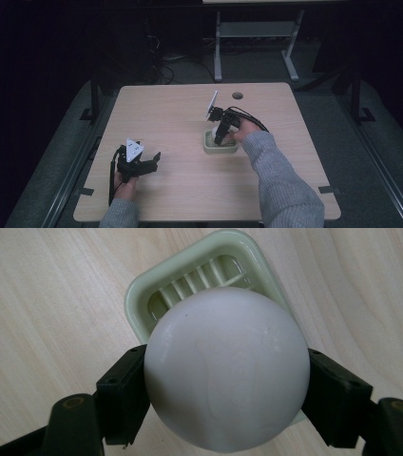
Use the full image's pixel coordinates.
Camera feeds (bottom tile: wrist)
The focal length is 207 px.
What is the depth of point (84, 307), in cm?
15.2
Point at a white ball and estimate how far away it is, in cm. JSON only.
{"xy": [225, 367], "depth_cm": 7.0}
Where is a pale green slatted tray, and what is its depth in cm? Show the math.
Location: (141, 299)
Endpoints: (126, 296), (270, 270)
Size in the image = √((270 - 126)² + (296 - 270)²) = 146 px
Physical size ≈ 8.2 cm
Distance = focal length × physical size / size in the image = 207 × 8.2 / 146 = 11.6 cm
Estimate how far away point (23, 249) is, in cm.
14.7
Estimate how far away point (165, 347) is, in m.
0.073
